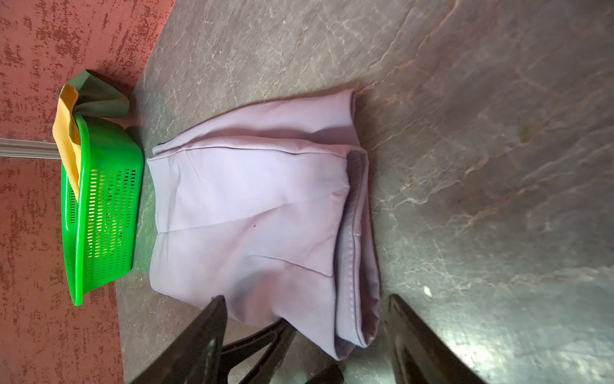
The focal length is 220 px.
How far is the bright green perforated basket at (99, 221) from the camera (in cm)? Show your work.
Physical span ~ 33.9 cm
Edges: (88, 291), (107, 121)
Apparent span = sqrt((107 - 88)**2 + (291 - 121)**2) = 171 px
Distance from the camera = focal length * physical span / apparent span = 220 * 33.9 / 171 = 43.6 cm
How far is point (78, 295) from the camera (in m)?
0.429
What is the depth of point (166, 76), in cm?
37.7
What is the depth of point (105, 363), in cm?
61.3
